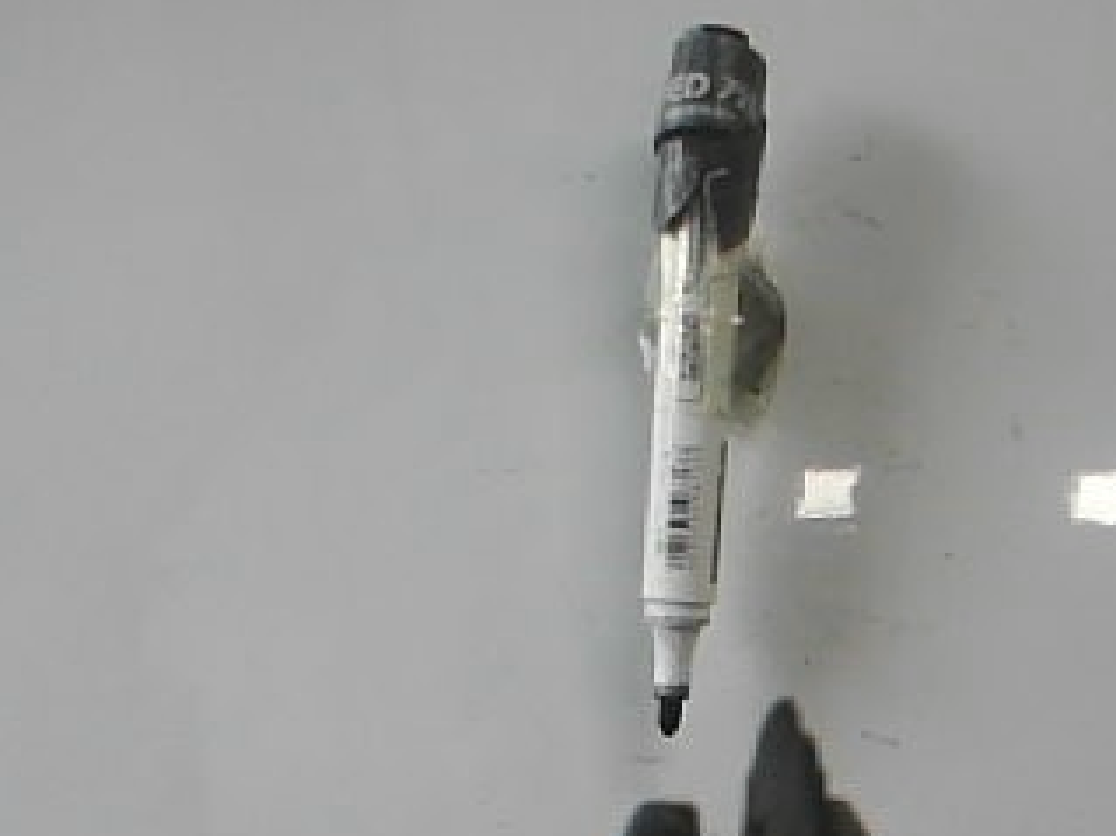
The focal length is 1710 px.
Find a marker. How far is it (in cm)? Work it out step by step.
Position in the image: (715, 295)
Edges: (706, 625), (725, 31)
Apparent span = sqrt((725 - 706)**2 + (625 - 31)**2) = 594 px
Actual span ~ 11.1 cm
Depth = focal length * actual span / apparent span = 1710 * 11.1 / 594 = 32.0 cm
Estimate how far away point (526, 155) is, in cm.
35.7
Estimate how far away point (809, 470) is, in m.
0.355
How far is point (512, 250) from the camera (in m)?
0.355
